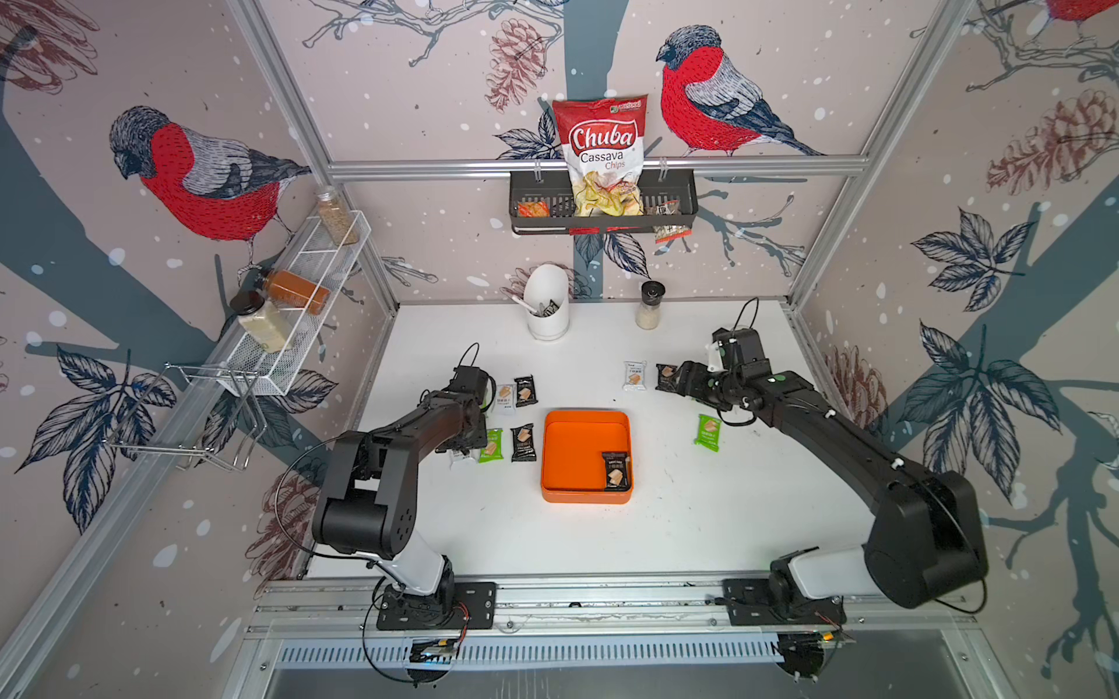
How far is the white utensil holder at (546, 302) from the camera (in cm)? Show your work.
Edges: (546, 264), (546, 339)
Real size ≈ 19.6 cm
Size in pixels = 339 − 264 = 75 px
Focal length ≈ 420 px
Distance = focal length × real size / size in pixels = 420 × 19.6 / 75 = 109.8 cm
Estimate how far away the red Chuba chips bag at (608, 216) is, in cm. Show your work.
Edges: (574, 216), (643, 216)
Real size ≈ 14.6 cm
Size in pixels = 643 − 574 = 69 px
Distance = focal length × real size / size in pixels = 420 × 14.6 / 69 = 88.9 cm
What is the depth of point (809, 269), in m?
1.163
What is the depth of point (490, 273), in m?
1.209
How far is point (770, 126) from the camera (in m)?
0.916
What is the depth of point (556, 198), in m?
0.960
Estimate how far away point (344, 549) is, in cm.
46.5
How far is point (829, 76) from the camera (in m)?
0.836
